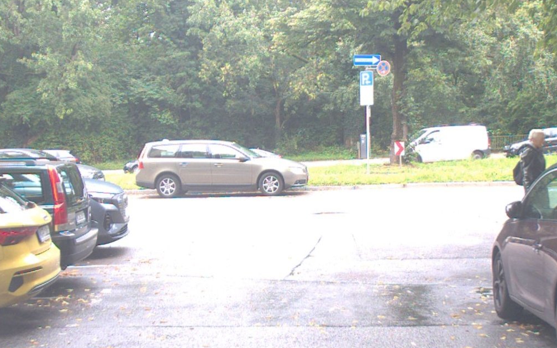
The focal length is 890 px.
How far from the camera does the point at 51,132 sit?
195 feet

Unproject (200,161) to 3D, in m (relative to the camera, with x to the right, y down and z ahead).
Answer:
(-2.12, -0.34, 24.26)

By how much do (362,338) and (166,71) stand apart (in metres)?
57.8

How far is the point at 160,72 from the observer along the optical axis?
68304 mm

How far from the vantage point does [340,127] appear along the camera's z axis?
6676 centimetres

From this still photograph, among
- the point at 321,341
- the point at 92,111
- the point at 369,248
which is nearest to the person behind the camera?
the point at 321,341

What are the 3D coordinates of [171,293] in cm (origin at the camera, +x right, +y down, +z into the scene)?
(-119, 126, 989)

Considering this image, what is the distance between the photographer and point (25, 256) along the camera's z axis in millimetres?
7831

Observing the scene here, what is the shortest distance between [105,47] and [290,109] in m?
13.9

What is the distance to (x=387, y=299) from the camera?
9498 mm

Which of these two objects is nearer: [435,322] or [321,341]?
[321,341]

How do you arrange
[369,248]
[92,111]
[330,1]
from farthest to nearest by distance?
[92,111] > [330,1] > [369,248]

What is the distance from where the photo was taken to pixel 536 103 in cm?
6732

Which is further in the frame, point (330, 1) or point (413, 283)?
point (330, 1)

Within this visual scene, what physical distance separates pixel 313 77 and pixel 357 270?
48.4 m

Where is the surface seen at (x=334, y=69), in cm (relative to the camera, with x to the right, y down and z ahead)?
(420, -746, 6697)

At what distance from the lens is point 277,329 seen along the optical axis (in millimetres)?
8012

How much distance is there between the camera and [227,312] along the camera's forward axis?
29.2 ft

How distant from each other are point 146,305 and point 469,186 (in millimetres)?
17537

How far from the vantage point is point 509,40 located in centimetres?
5813

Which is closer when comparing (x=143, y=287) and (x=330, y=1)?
(x=143, y=287)

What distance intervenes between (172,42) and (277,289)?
55599 mm

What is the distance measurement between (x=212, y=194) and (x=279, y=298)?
623 inches
